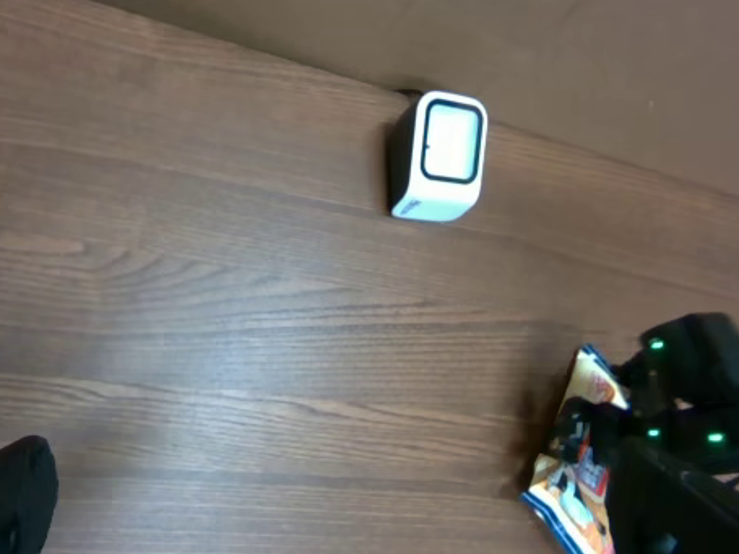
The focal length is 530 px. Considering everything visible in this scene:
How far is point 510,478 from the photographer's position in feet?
1.992

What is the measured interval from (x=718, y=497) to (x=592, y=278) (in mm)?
704

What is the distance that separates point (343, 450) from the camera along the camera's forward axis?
52.8cm

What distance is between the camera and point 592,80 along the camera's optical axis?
63.6cm

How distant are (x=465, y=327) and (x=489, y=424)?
0.371ft

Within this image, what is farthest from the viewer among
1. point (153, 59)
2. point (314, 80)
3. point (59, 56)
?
point (314, 80)

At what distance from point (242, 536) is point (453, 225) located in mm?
411

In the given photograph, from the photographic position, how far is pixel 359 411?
544 mm

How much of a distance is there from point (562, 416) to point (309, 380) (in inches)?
10.43

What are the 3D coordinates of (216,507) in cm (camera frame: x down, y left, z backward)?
(20.9, 13.8, -46.4)

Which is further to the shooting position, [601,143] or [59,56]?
[601,143]

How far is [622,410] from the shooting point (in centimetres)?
53.9

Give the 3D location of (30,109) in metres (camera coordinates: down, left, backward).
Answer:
(-0.157, 0.318, -0.465)

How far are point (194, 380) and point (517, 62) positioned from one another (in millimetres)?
487

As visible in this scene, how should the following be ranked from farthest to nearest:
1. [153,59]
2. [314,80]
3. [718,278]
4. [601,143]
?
[718,278]
[601,143]
[314,80]
[153,59]

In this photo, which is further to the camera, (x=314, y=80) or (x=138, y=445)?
(x=314, y=80)

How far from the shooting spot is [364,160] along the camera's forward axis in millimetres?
613

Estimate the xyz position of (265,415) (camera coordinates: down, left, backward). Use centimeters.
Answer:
(13.3, 10.1, -50.1)

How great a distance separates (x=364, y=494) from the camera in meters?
0.528

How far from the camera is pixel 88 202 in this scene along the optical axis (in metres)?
0.471

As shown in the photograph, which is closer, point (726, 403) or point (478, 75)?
point (726, 403)

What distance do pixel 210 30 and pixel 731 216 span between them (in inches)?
33.06

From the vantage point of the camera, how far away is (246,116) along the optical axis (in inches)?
22.01
